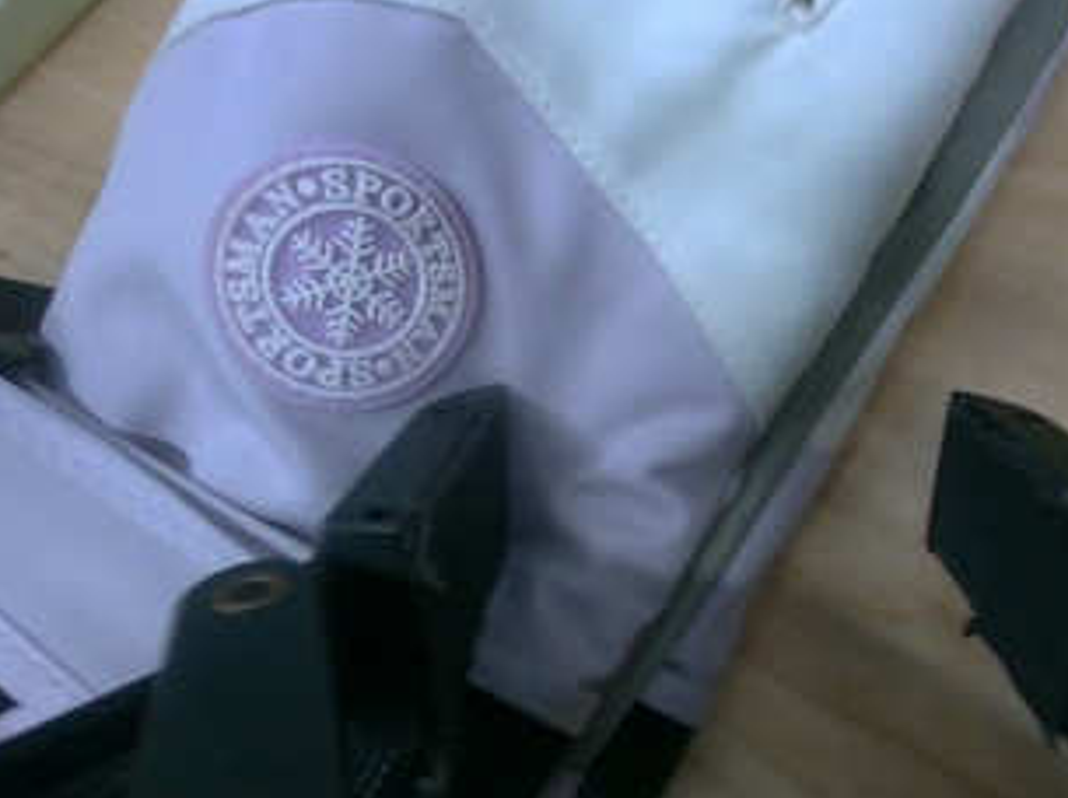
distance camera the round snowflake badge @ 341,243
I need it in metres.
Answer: Approximately 0.093 metres.
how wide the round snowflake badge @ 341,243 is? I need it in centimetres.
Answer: Approximately 3.3 centimetres.
